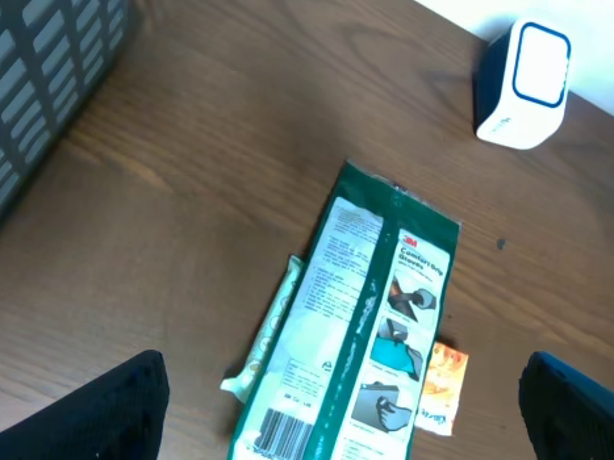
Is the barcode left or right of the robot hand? left
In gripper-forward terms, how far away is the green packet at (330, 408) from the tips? approx. 16 cm
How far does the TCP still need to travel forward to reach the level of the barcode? approx. 14 cm
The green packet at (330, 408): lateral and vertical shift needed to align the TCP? left by 1 cm, down by 20 cm
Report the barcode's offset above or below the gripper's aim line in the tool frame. down by 20 cm
